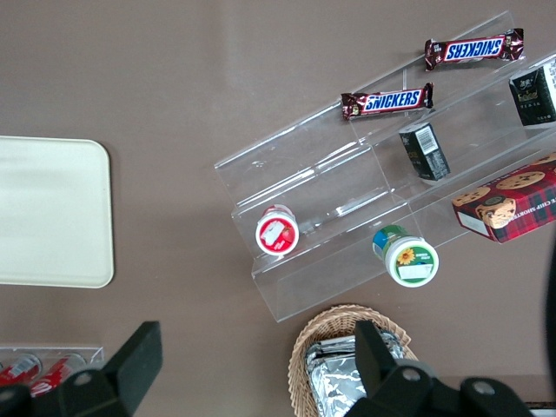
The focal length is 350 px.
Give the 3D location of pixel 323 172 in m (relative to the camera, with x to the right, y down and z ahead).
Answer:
(0.066, -0.055, 0.568)

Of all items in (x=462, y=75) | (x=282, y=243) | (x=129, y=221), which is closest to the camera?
(x=282, y=243)

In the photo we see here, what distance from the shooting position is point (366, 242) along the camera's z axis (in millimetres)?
518

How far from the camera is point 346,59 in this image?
540 mm

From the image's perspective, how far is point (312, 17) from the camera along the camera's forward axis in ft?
1.742

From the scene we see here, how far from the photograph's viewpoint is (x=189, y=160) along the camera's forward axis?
22.44 inches

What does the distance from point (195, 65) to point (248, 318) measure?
43.7 centimetres

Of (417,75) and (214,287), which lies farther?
(214,287)

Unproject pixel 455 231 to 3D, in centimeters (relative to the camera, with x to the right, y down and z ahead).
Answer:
(25.0, 3.7, 50.2)

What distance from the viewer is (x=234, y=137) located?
0.561 metres

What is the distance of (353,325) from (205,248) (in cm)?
29.0

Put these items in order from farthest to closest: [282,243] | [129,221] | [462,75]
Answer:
1. [129,221]
2. [462,75]
3. [282,243]

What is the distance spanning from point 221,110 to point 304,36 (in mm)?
172

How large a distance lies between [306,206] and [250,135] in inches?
5.83

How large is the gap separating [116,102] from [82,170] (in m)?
0.128

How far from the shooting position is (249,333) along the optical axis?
0.624m

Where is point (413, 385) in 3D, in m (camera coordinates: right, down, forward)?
(0.036, 0.050, 0.096)

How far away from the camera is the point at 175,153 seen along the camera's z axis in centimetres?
56.9

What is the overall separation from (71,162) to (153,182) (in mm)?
137

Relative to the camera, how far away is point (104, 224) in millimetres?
591

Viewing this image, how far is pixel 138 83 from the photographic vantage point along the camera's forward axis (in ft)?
1.810

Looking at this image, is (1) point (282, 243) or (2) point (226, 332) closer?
(1) point (282, 243)

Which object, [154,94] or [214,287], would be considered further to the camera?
[214,287]
